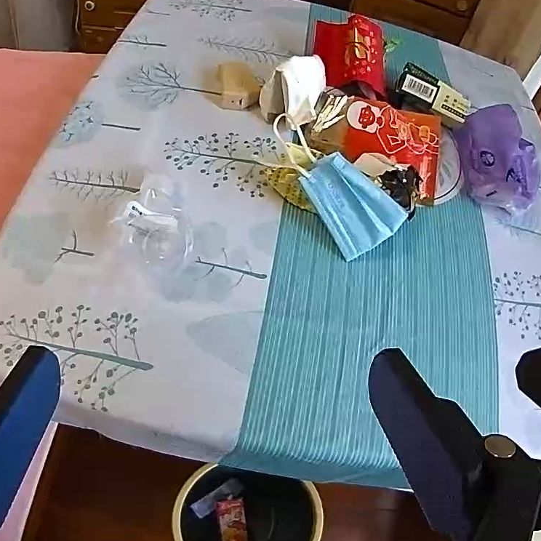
farther from viewpoint the purple bag located at 499,164 vs the blue face mask located at 353,207: the purple bag
width across the blue face mask located at 353,207: 0.056 metres
Euclidean the purple bag located at 499,164–the blue face mask located at 353,207: 0.245 metres
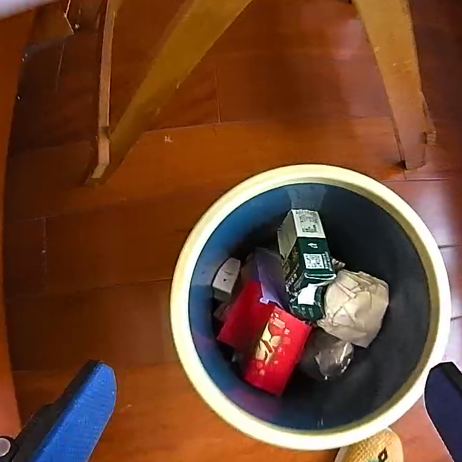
Euclidean the red wrapper located at 276,356–the round bin located at 376,235: 0.165 metres
